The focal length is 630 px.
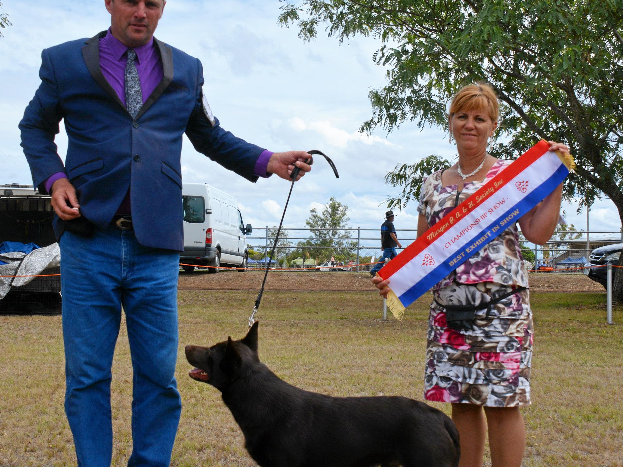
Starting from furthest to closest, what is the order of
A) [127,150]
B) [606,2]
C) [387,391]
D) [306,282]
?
[306,282] > [606,2] > [387,391] > [127,150]

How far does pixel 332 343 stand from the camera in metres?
7.92

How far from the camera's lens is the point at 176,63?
2.62 metres

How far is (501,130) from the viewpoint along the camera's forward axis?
12.1 meters

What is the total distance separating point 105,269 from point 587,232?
74.1 ft

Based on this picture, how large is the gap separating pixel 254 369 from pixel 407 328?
747cm

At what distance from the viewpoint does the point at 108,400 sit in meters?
2.56

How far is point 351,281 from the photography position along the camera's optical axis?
17584 mm

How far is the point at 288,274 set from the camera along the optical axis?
1983 cm

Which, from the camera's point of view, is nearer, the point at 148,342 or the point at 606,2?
the point at 148,342

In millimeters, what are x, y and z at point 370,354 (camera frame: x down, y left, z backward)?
(1366, -663, -7112)

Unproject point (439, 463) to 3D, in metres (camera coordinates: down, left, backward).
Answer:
(0.86, -0.48, -2.35)

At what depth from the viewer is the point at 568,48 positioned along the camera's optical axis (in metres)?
8.84

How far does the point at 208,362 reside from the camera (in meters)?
2.55

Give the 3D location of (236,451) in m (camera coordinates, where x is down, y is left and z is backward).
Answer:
(1.28, 0.44, -3.68)

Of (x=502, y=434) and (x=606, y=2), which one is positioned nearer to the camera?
(x=502, y=434)

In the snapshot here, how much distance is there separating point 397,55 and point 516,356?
8.59m

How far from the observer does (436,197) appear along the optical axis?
2815 millimetres

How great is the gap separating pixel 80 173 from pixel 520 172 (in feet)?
5.90

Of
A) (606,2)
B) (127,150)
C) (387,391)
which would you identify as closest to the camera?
(127,150)

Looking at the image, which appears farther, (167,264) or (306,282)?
(306,282)

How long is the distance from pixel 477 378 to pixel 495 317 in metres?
0.26

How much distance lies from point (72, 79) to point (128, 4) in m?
0.37
